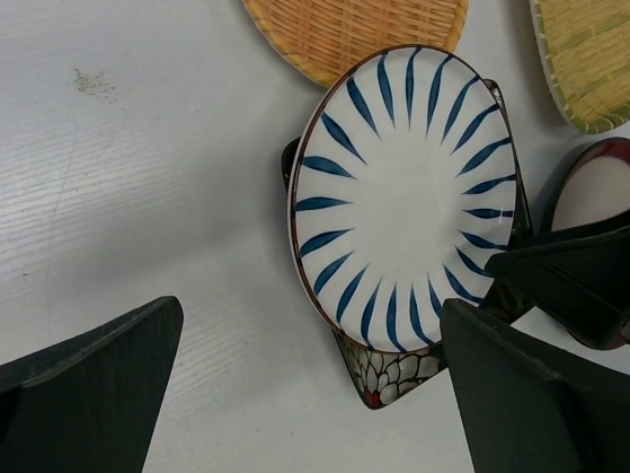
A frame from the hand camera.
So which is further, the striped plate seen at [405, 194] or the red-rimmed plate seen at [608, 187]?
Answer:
The red-rimmed plate
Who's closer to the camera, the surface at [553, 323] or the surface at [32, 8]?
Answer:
The surface at [32, 8]
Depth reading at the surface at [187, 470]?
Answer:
Approximately 26.6 cm
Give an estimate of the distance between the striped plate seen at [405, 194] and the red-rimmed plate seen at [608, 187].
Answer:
Approximately 25.8 cm
